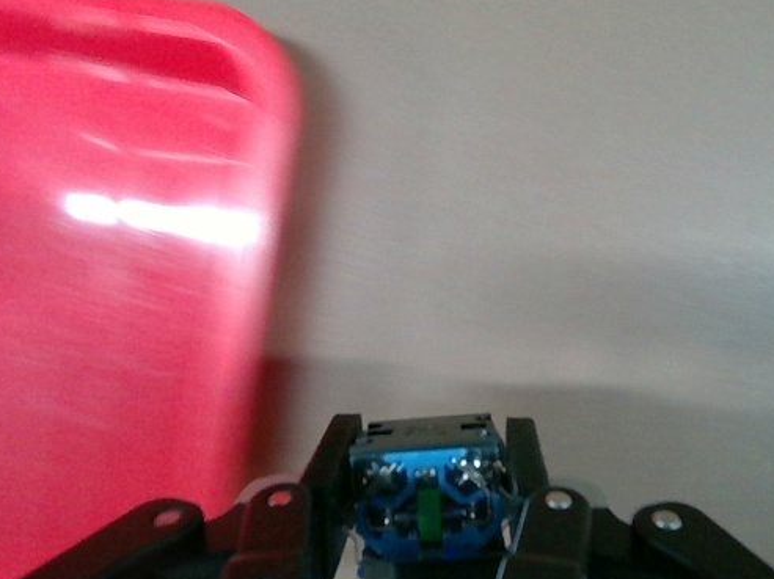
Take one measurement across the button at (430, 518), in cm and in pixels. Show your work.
Physical span ≈ 1.3 cm
Edges: (430, 485), (430, 546)
Span in pixels = 546 − 485 = 61 px
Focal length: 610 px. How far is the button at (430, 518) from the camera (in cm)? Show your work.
Distance = focal length × physical span ÷ span in pixels = 610 × 1.3 ÷ 61 = 13.0 cm
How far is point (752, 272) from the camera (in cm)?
23.2
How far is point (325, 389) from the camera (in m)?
0.234
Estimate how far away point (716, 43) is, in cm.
23.4
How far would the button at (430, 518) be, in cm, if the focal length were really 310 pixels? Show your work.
Distance = focal length × physical span ÷ span in pixels = 310 × 1.3 ÷ 61 = 6.6 cm
